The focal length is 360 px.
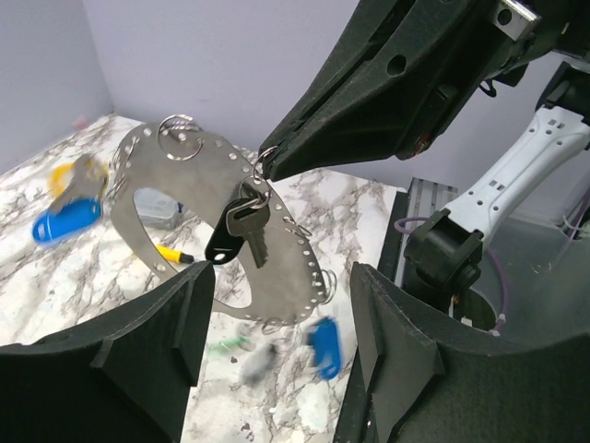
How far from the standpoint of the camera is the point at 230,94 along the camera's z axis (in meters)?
0.771

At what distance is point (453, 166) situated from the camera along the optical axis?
0.709 meters

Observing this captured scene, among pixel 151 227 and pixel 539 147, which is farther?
pixel 151 227

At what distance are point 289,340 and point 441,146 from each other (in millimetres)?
469

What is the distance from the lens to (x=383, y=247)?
60.8 cm

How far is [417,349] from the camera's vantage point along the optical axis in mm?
71

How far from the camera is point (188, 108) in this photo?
0.828m

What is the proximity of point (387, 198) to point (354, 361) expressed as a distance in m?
0.352

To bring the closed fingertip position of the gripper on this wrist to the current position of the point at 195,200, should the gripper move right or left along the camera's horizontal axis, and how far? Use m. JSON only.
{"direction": "left", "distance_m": 0.053}

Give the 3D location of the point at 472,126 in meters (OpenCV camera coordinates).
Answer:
(0.316, -0.179, 0.651)

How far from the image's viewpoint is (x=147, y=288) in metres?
0.512

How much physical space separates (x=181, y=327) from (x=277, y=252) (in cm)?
11.1

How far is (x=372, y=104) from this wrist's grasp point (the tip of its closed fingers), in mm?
100

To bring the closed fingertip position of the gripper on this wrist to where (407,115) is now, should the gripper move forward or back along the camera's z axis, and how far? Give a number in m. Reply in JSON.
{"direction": "forward", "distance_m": 0.041}

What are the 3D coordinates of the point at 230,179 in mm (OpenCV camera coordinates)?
(-37, -25, 197)

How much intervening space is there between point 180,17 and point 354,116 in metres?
0.677

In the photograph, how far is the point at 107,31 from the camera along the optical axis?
0.770 m

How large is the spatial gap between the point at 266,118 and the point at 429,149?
0.342 meters

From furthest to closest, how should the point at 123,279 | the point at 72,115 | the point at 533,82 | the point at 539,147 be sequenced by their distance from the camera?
1. the point at 72,115
2. the point at 533,82
3. the point at 123,279
4. the point at 539,147

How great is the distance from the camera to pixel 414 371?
0.239 feet

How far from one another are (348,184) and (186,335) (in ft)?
2.118

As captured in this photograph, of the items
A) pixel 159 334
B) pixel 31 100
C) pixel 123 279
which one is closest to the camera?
pixel 159 334

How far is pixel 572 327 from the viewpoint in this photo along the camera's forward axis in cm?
51.3

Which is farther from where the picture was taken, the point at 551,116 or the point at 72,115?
the point at 72,115

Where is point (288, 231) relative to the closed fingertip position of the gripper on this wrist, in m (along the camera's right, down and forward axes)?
(0.001, -0.016, 0.058)

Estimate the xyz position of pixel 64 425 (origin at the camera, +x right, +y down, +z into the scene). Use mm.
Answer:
(-39, 34, 60)

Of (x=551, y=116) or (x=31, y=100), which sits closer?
(x=551, y=116)
